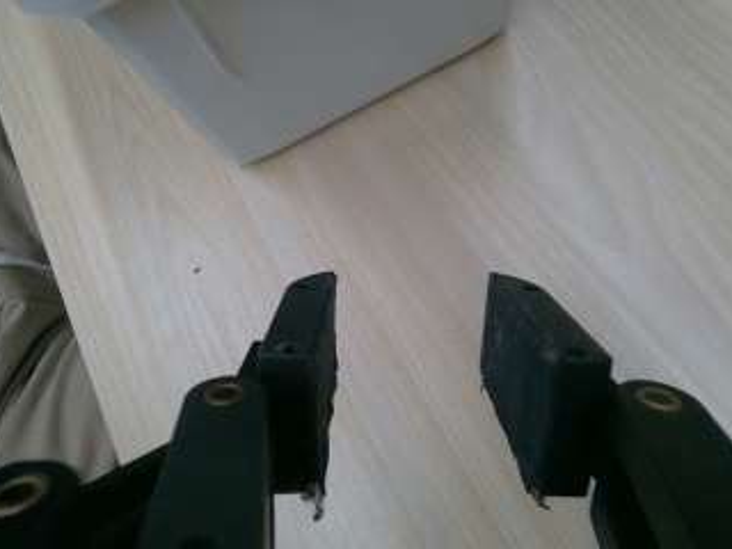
Operator: Estimate how far from the lens the box @ <300, 58> is.
Options: 19.3 centimetres | 11.9 centimetres | 7.4 centimetres
Robot: 19.3 centimetres
Operator: How far does the camera sit from the spot at <44, 104>?
Options: 28.8 centimetres | 13.8 centimetres
Robot: 28.8 centimetres
Operator: does the camera sit more than 20 centimetres from the spot at <152, 289>
Options: No | Yes
Robot: Yes
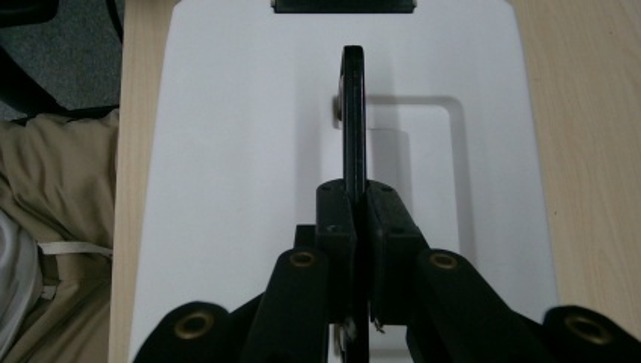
Operator: Estimate how far from the lens the thin black handle @ <351, 114> is.
Options: 23.3 centimetres | 11.2 centimetres | 16.1 centimetres
Robot: 11.2 centimetres
Operator: How far does the camera sit from the spot at <235, 265>?
Options: 16.2 centimetres | 27.8 centimetres | 9.5 centimetres
Robot: 16.2 centimetres
Operator: does the camera sit more than 8 centimetres from the white lid @ <229, 152>
Options: No | Yes
Robot: Yes
